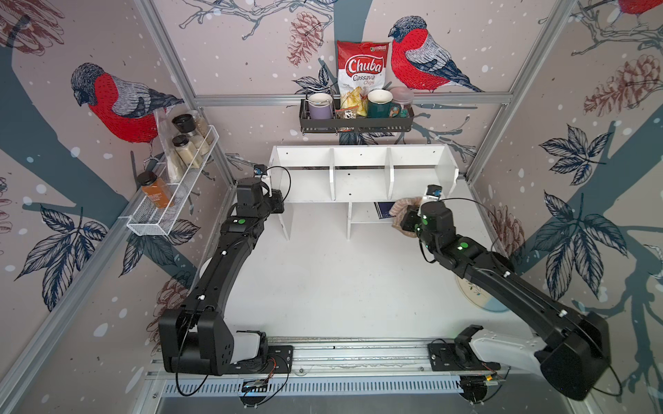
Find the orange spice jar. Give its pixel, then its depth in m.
(158, 191), 0.674 m
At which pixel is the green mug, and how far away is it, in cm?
(380, 104), 81.6 cm
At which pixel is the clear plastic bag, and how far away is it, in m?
(176, 169), 0.716 m
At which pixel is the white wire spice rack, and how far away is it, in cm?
(152, 218), 69.8 cm
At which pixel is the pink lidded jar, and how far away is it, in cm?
(403, 96), 86.0 cm
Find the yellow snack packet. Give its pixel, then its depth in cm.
(354, 102), 86.1 cm
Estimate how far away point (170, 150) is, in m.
0.73
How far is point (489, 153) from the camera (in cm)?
113.2
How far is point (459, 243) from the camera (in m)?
0.57
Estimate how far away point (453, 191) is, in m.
0.80
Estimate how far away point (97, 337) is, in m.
0.58
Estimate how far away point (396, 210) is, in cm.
81.5
